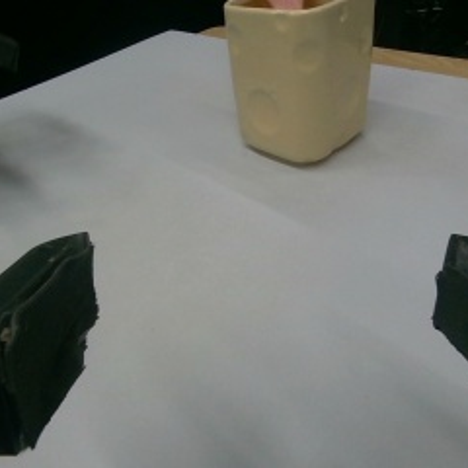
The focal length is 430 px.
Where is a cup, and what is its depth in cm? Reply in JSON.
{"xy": [299, 49], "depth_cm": 25.7}
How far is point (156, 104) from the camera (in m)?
0.449
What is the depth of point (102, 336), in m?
0.226
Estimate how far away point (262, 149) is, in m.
0.332
